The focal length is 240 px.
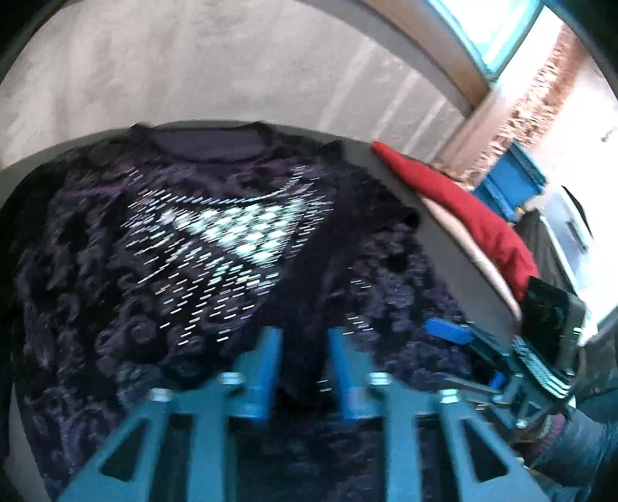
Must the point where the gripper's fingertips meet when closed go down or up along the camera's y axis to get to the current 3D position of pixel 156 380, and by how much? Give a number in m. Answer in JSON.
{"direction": "down", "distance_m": 0.030}

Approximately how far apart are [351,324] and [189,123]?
0.34 m

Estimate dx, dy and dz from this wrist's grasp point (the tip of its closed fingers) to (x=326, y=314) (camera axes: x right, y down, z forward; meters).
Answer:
(0.015, -0.002, 0.038)

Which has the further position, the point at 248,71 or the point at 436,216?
the point at 436,216

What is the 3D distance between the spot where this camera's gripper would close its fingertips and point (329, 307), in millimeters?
46

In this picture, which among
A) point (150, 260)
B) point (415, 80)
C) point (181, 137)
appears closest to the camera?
point (150, 260)

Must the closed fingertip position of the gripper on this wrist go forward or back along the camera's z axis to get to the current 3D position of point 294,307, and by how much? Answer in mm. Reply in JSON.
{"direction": "forward", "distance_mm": 31}

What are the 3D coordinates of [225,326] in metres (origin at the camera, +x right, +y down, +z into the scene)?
(-0.050, 0.036, 0.141)

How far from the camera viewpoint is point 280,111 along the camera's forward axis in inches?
14.66

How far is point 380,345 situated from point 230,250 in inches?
5.38

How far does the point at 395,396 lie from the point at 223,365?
0.325 feet

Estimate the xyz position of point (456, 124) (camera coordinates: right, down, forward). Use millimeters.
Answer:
(536, -515, 600)

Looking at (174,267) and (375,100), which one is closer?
(174,267)

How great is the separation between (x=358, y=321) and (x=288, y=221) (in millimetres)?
106

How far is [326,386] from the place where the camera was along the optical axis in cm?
13.8

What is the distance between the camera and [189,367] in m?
0.12

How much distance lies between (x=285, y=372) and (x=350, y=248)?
0.13 metres

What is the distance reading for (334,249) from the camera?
20.6 cm

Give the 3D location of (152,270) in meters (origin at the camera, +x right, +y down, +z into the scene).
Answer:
(-0.105, 0.001, 0.140)

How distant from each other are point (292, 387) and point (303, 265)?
0.299 ft

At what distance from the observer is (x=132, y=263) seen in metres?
0.14

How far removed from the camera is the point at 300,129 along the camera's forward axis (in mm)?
381

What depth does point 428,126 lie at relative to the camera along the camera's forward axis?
569 millimetres

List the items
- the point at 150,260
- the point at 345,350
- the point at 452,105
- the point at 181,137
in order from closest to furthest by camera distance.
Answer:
the point at 345,350, the point at 150,260, the point at 181,137, the point at 452,105

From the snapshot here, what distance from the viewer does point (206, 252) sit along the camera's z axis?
0.16 metres

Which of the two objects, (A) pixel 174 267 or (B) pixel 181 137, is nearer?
(A) pixel 174 267

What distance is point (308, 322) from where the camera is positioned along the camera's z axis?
159 millimetres
